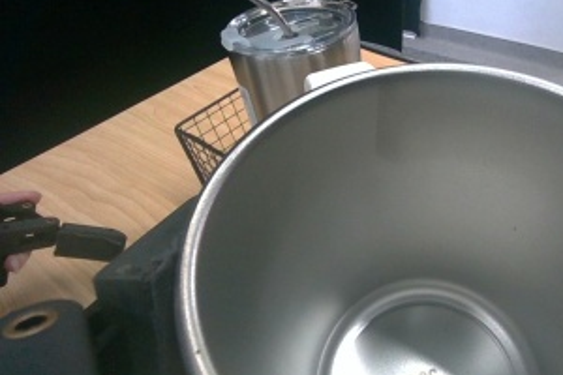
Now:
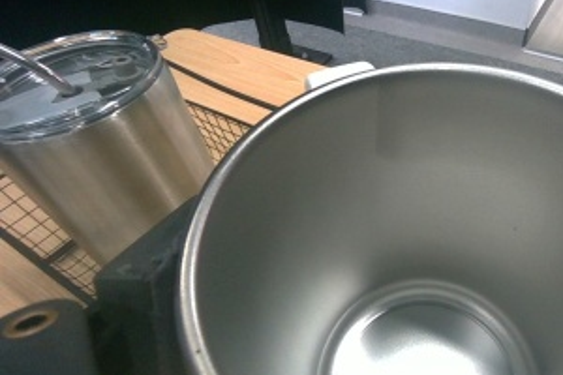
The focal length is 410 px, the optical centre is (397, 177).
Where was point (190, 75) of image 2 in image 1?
hidden
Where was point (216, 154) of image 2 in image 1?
hidden
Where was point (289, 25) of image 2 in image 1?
hidden
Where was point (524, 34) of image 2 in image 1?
out of view
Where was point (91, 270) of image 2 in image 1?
hidden
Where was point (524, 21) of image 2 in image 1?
out of view
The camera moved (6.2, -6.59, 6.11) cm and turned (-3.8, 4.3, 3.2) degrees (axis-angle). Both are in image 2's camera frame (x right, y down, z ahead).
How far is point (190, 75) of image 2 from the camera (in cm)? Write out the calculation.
Match in image 1: hidden, so can't triangulate
Depth by eye ~ 49.2 cm
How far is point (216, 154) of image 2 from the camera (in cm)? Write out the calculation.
Match in image 1: hidden, so can't triangulate
Depth by eye ~ 38.9 cm
